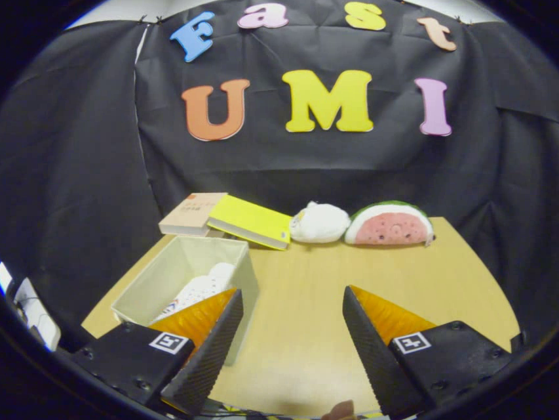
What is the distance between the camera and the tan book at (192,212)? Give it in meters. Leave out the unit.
0.586
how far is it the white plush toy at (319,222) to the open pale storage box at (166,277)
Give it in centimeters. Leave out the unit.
42.4
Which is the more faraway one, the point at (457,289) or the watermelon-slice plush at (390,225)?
watermelon-slice plush at (390,225)
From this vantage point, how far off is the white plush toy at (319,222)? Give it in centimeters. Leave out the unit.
57.5
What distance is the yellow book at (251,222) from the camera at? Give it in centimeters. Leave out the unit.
60.0
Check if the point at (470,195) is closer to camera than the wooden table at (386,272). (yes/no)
no
